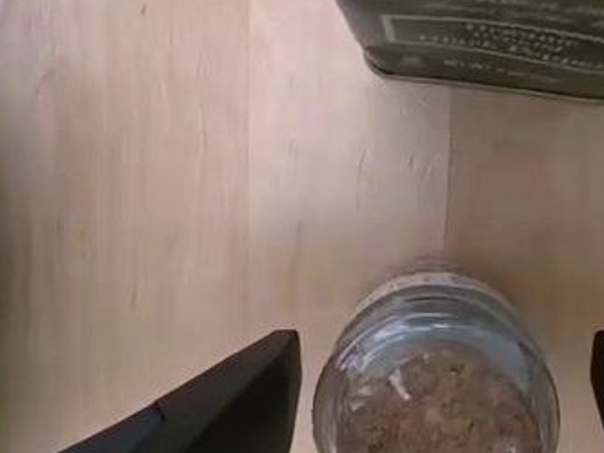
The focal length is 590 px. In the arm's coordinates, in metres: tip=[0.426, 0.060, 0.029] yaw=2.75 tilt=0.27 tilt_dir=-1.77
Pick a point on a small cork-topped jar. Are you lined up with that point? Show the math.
Small cork-topped jar: pixel (435, 404)
Going straight down, the gripper lands at: (444, 365)
Gap right in the picture: about -0.002 m
Gap up in the picture: about 0.002 m
Picture right, in the arm's axes = (cos(yaw), sin(yaw)) = (cos(2.75), sin(2.75)) = (-0.924, 0.382)
Picture up, in the arm's axes = (-sin(yaw), cos(yaw)) = (-0.382, -0.924)
Move = gap right * picture right + gap up * picture up = -0.002 * (-0.924, 0.382) + 0.002 * (-0.382, -0.924) = (0.001, -0.003) m
Target = tip + move = (0.426, 0.060) + (0.001, -0.003) = (0.427, 0.057) m
Distance to move = sqrt(0.001^2 + (-0.003)^2) = 0.003 m
Lined up (within 0.02 m)? 0.003 < 0.02, so yes
